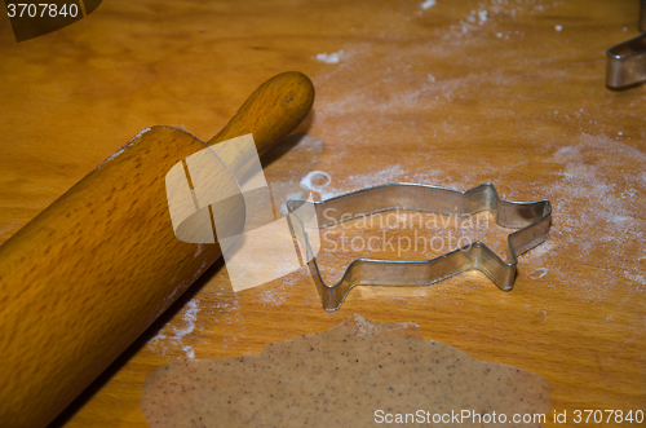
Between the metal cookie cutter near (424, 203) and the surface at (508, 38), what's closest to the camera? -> metal cookie cutter near (424, 203)
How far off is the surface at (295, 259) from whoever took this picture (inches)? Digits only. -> 11.9
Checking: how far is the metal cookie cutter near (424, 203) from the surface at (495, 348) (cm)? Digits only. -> 6.3
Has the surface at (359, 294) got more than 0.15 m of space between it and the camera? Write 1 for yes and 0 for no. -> 1
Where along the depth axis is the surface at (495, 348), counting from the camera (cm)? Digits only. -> 27.2
